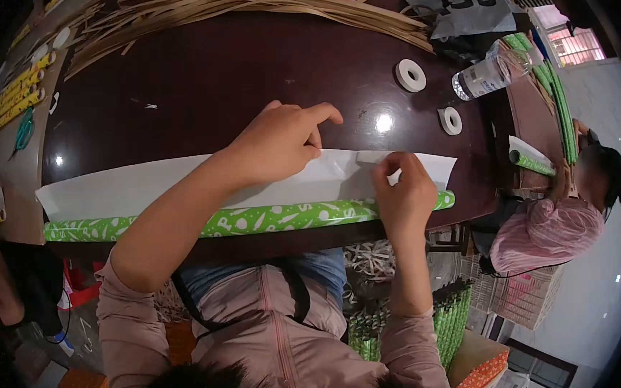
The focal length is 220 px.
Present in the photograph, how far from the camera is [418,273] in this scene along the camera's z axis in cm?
26.8

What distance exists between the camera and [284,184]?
27.6 cm

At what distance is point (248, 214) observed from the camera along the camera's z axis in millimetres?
241

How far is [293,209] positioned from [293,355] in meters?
0.180

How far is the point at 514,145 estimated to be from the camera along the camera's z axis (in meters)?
0.297

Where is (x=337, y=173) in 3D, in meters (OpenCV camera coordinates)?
(0.035, -0.027, 0.290)

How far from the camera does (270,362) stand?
7.67 inches

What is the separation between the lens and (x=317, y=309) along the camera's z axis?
1.131 feet

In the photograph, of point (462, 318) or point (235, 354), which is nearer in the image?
point (235, 354)

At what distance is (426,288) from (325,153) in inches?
10.17

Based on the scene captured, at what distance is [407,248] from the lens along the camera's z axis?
25.3cm

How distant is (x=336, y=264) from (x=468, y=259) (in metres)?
1.369

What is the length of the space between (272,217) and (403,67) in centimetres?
32.5

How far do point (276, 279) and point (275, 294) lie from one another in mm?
30

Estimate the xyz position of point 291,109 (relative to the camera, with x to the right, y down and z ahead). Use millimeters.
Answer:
(-18, -82, 206)

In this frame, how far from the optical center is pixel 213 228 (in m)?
0.230

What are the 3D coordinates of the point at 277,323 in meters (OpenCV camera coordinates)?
(-0.044, 0.171, 0.255)

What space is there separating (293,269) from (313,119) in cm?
28.4

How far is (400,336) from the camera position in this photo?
0.916ft
